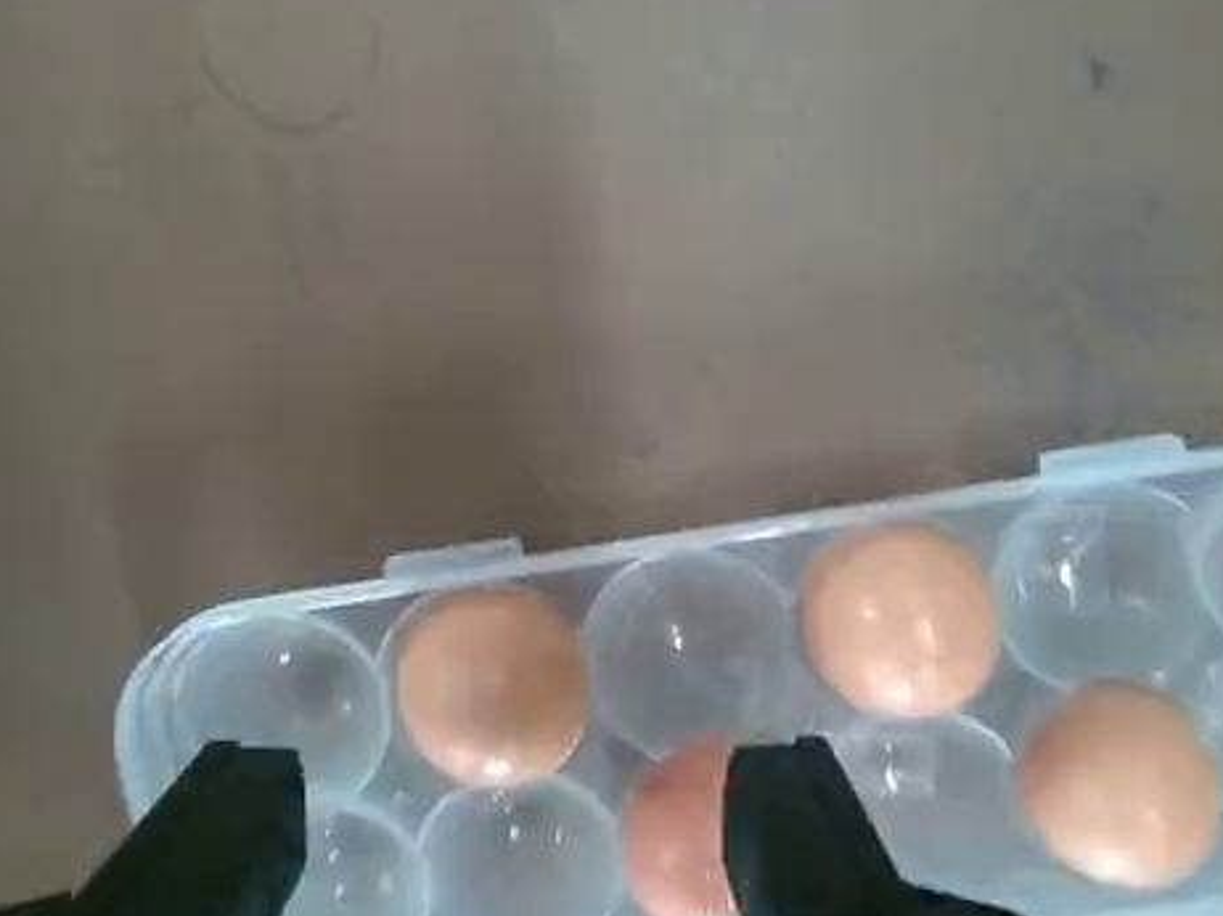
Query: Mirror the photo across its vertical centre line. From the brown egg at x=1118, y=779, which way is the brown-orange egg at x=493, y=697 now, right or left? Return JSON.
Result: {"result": "right"}
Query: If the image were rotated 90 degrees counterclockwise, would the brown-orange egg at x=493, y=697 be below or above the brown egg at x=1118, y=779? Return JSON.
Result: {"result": "below"}
